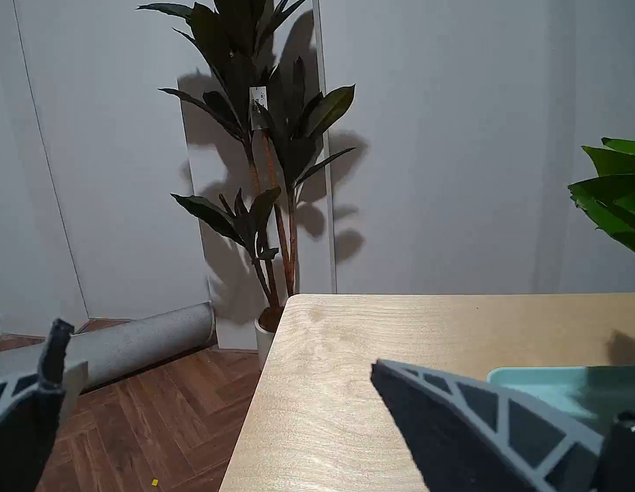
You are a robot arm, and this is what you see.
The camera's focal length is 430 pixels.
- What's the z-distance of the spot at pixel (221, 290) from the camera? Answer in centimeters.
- 176.3 centimeters.
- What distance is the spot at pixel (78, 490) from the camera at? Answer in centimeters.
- 115.1 centimeters.
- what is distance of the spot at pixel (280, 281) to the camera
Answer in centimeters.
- 171.1 centimeters.
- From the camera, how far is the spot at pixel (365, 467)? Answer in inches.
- 12.7 inches.
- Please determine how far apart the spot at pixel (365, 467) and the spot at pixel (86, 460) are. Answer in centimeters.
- 135.8 centimeters.
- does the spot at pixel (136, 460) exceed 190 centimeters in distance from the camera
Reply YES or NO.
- NO.
